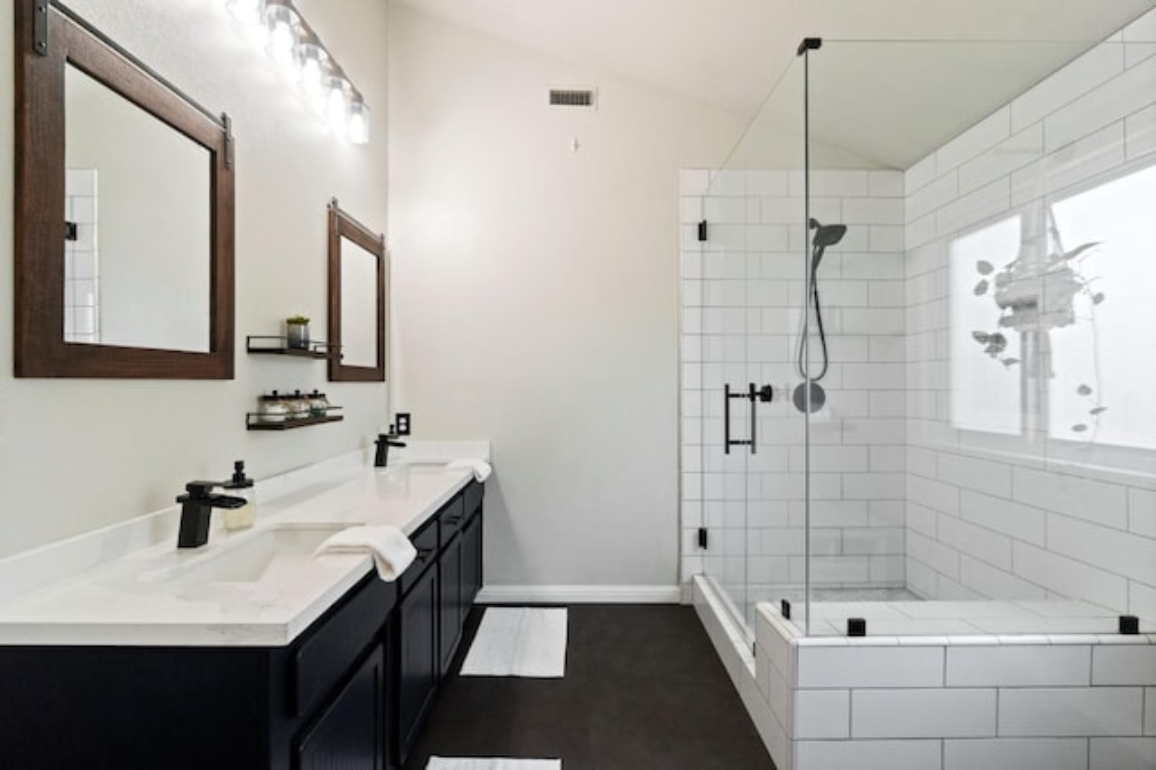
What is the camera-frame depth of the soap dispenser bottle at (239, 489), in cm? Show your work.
Edge pixels: (238, 459), (238, 530)
True size parallel to the image plane ≈ 19.6 cm
Size in pixels = 530 − 459 = 71 px
Focal length ≈ 620 px
Distance from the camera = focal length × true size ÷ size in pixels = 620 × 19.6 ÷ 71 = 171.2 cm
